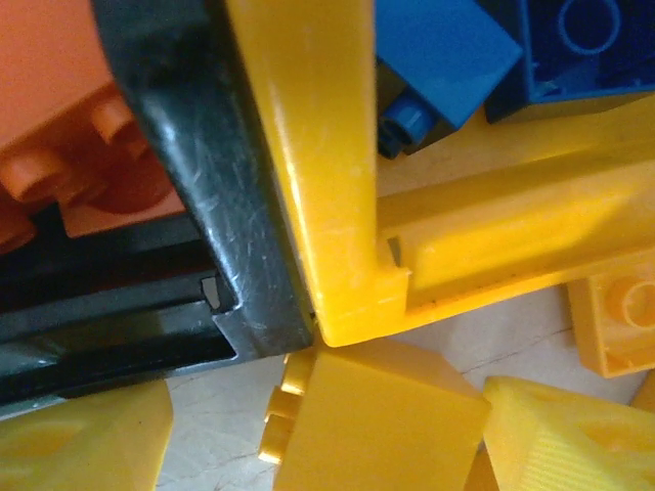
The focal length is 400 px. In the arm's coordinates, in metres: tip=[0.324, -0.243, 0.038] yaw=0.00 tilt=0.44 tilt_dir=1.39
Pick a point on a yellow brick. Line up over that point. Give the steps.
Yellow brick: at (379, 419)
Going straight down, the gripper lands at: (325, 398)
Offset right in the picture ≈ 0.010 m
Offset up in the picture ≈ 0.000 m
Picture right, in the arm's axes = (cos(yaw), sin(yaw)) = (cos(0.00), sin(0.00)) = (1.000, 0.000)
Picture up, in the arm's axes = (-sin(yaw), cos(yaw)) = (0.000, 1.000)
Move = offset right × picture right + offset up × picture up = 0.010 × (1.000, 0.000) + 0.000 × (0.000, 1.000) = (0.010, 0.000) m
New position = tip + move = (0.324, -0.243) + (0.010, 0.000) = (0.334, -0.243) m
Distance to move = √(0.010² + 0.000²) = 0.010 m
Lined up before the move (within 0.02 m)? 0.010 < 0.02, so yes
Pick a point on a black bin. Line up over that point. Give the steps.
Black bin: at (194, 153)
Going straight down, the gripper lands at: (325, 398)
Offset right in the picture ≈ -0.017 m
Offset up in the picture ≈ 0.045 m
Picture right, in the arm's axes = (cos(yaw), sin(yaw)) = (cos(0.00), sin(0.00)) = (1.000, 0.000)
Picture up, in the arm's axes = (-sin(yaw), cos(yaw)) = (0.000, 1.000)
Move = offset right × picture right + offset up × picture up = -0.017 × (1.000, 0.000) + 0.045 × (0.000, 1.000) = (-0.017, 0.045) m
New position = tip + move = (0.324, -0.243) + (-0.017, 0.045) = (0.307, -0.198) m
Distance to move = √((-0.017)² + 0.045²) = 0.048 m
Lined up before the move (within 0.02 m)? 0.048 ≥ 0.02, so no
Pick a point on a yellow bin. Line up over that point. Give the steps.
Yellow bin: at (307, 153)
Going straight down, the gripper lands at: (325, 398)
Offset right in the picture ≈ -0.006 m
Offset up in the picture ≈ 0.045 m
Picture right, in the arm's axes = (cos(yaw), sin(yaw)) = (cos(0.00), sin(0.00)) = (1.000, 0.000)
Picture up, in the arm's axes = (-sin(yaw), cos(yaw)) = (0.000, 1.000)
Move = offset right × picture right + offset up × picture up = -0.006 × (1.000, 0.000) + 0.045 × (0.000, 1.000) = (-0.006, 0.045) m
New position = tip + move = (0.324, -0.243) + (-0.006, 0.045) = (0.318, -0.198) m
Distance to move = √((-0.006)² + 0.045²) = 0.045 m
Lined up before the move (within 0.02 m)? 0.045 ≥ 0.02, so no
